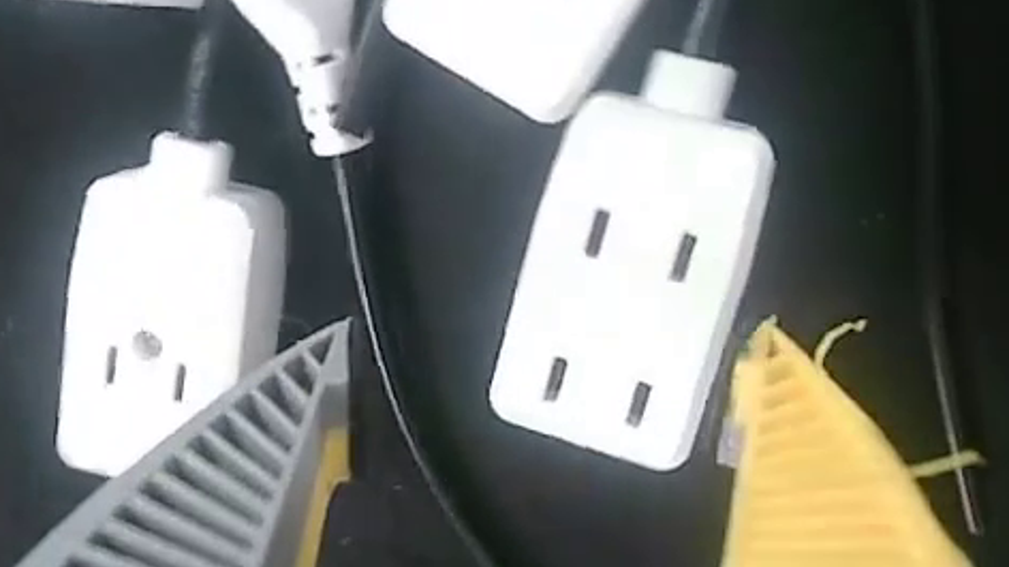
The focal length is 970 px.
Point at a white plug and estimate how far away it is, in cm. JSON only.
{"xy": [642, 244], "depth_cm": 13.1}
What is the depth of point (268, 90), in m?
0.16
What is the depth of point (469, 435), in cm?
16.4
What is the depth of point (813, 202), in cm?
14.1
